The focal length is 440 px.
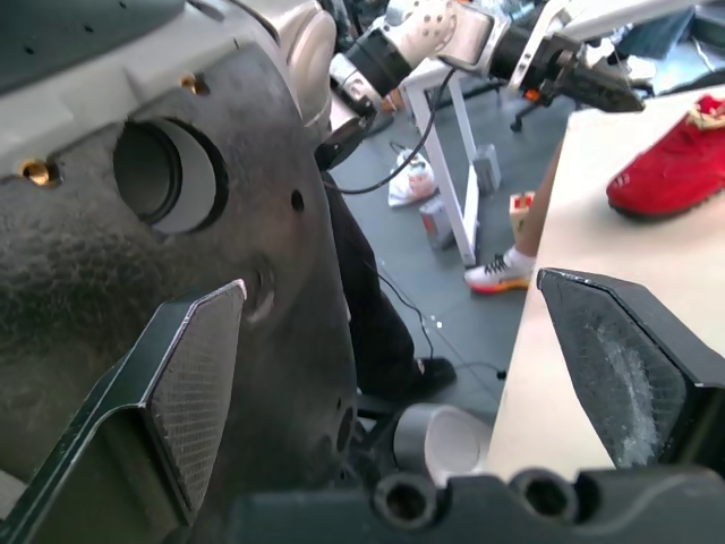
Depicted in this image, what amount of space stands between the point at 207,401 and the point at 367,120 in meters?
0.361

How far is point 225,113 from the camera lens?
7.82 inches

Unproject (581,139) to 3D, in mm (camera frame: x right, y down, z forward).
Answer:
(270, -160, 534)

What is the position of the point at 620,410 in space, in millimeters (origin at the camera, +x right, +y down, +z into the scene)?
(45, 24, 75)

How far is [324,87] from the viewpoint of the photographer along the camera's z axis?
1.073 feet

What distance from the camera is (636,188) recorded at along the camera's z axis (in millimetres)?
379

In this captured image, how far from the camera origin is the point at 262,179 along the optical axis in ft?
0.704

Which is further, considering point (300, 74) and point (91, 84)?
point (300, 74)

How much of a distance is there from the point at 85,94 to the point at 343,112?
0.847 ft

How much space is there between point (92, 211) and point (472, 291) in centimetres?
135.1

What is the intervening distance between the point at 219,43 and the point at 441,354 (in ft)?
3.829

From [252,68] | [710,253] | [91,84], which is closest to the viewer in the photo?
[91,84]

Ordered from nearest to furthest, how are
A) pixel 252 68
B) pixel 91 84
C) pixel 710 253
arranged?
1. pixel 91 84
2. pixel 252 68
3. pixel 710 253

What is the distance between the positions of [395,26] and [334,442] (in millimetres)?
344

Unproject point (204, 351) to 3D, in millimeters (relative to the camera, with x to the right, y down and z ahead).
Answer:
(-29, 15, 82)

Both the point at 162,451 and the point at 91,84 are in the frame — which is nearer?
the point at 162,451

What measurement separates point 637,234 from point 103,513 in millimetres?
432

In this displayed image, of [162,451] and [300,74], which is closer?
[162,451]

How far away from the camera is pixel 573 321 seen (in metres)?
0.091

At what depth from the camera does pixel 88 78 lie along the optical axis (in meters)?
0.157

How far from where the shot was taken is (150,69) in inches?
6.83

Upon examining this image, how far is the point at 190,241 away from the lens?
0.184m

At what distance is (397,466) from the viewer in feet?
1.422
